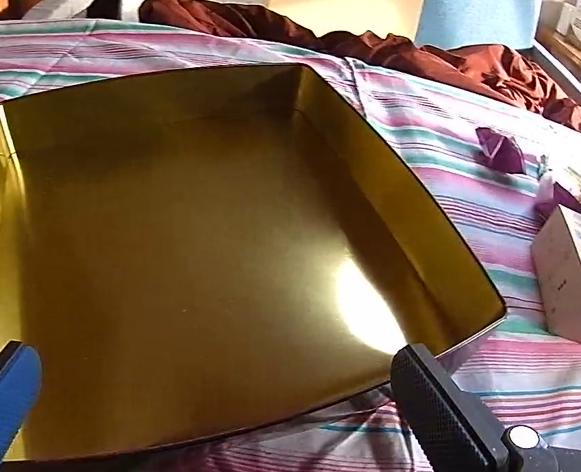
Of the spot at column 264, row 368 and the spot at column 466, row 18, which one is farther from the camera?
the spot at column 466, row 18
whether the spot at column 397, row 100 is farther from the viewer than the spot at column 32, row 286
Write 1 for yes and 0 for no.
1
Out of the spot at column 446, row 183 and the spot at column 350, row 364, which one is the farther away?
the spot at column 446, row 183
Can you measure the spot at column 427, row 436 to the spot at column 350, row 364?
14.5 centimeters
